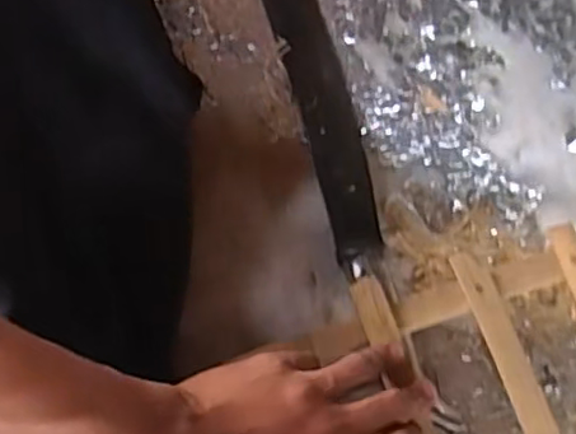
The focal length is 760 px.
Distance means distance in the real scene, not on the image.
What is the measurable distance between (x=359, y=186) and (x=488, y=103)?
108mm

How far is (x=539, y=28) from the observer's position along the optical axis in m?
0.56

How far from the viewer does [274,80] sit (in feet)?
1.78

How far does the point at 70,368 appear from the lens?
1.119ft

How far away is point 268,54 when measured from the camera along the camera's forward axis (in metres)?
0.55

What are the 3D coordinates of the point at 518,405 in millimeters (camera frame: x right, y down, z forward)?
(140, 115, 479)

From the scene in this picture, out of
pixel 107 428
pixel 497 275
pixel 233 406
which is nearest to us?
pixel 107 428

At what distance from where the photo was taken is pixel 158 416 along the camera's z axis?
1.170 ft

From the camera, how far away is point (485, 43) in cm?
55.0

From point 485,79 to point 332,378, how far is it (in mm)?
248

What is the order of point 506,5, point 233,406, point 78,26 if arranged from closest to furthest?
point 233,406
point 78,26
point 506,5

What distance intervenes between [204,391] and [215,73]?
0.824 ft

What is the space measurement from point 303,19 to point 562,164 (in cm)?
20.5

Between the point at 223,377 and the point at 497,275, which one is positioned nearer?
the point at 223,377

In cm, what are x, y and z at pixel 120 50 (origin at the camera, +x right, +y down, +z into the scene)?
(-9.7, -9.7, 43.5)

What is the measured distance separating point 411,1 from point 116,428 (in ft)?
1.22

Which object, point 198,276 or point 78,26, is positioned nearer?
point 78,26

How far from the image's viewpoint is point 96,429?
33.2 cm

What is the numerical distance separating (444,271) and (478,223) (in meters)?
0.04

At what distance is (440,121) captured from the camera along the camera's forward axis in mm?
539

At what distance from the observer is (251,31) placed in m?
0.55

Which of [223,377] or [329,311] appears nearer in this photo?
[223,377]

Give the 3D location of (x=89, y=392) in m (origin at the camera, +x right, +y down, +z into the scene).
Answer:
(-0.090, 0.080, 0.339)
